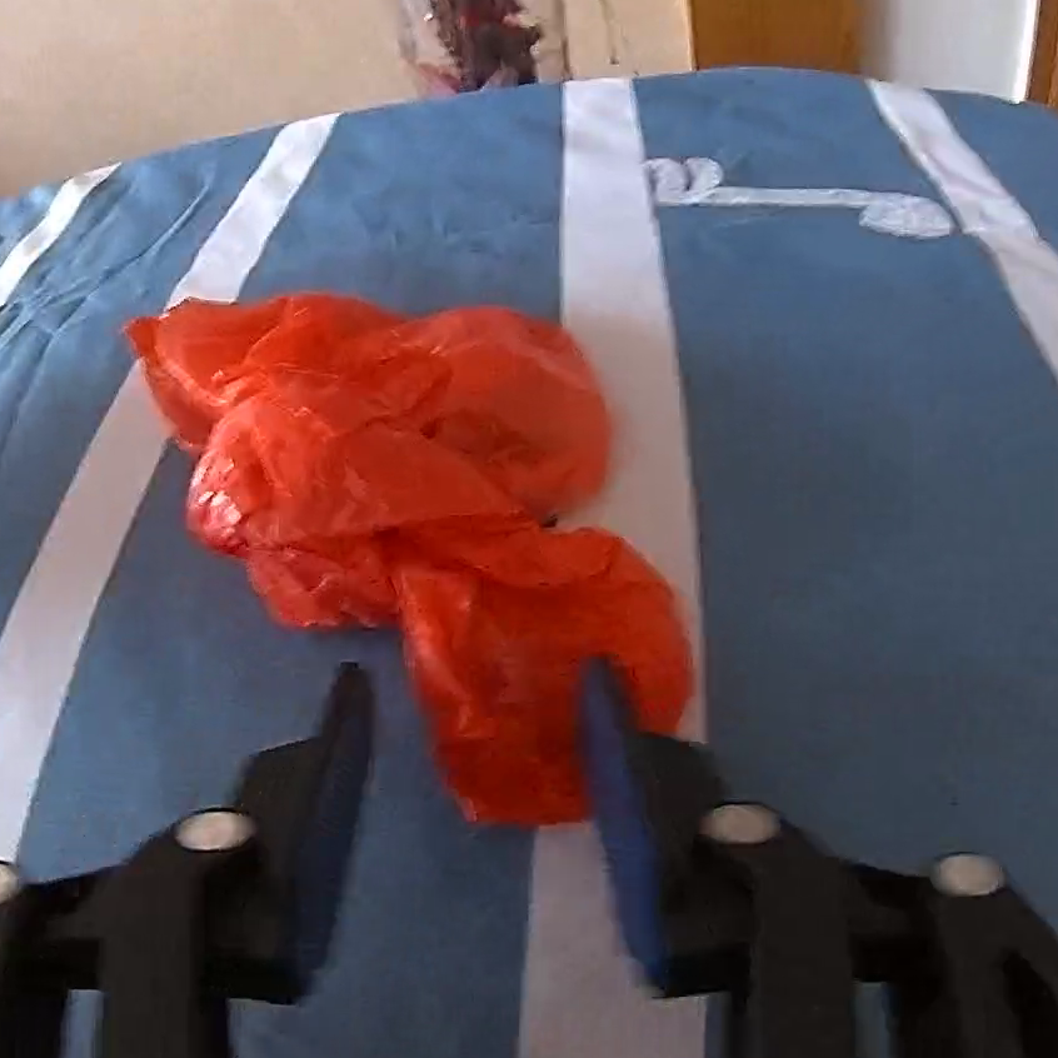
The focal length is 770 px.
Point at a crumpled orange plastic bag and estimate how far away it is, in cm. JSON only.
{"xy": [405, 490], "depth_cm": 13.2}
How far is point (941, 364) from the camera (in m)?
0.164
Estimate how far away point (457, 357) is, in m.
0.164
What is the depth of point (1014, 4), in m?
0.496
